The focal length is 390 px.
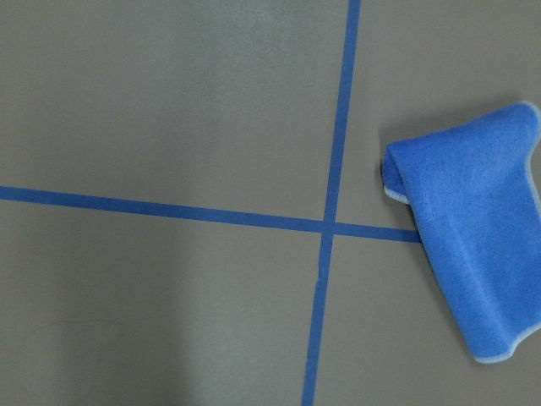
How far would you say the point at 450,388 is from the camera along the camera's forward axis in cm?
33.9

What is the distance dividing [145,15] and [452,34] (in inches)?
10.07

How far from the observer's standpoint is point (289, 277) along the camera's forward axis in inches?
12.64

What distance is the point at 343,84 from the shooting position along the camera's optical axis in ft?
1.065

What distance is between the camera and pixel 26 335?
300 mm

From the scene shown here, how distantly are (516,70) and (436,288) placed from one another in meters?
0.203

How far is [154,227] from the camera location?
309mm

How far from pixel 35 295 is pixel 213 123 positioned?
0.191 metres

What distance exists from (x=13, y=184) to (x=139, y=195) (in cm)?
9.4

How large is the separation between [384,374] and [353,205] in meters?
0.146

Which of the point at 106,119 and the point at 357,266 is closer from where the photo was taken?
the point at 106,119

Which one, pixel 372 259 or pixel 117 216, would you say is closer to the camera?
pixel 117 216

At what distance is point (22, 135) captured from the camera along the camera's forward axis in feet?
0.979

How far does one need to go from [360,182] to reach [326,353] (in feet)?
0.476

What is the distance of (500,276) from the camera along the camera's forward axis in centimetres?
33.8

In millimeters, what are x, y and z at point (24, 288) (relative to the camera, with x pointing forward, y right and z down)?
(299, -190, 67)

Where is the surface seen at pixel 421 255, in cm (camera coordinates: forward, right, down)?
(33.6, 12.9, 4.6)

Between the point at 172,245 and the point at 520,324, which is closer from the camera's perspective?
the point at 172,245

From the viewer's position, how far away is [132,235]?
30.7cm

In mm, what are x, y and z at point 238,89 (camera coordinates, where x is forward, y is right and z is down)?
(315, -26, -91)

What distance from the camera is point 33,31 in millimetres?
299
